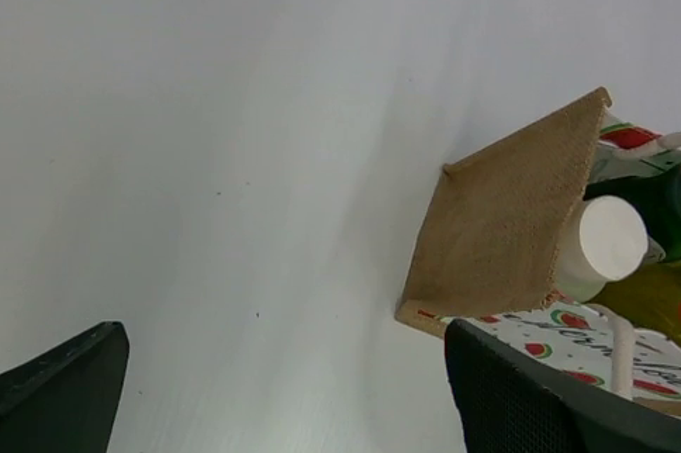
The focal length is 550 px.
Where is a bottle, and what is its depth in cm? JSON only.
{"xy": [678, 200], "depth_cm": 32.3}
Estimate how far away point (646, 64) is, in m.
0.55
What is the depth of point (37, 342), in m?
0.35
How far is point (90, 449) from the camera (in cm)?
12.4
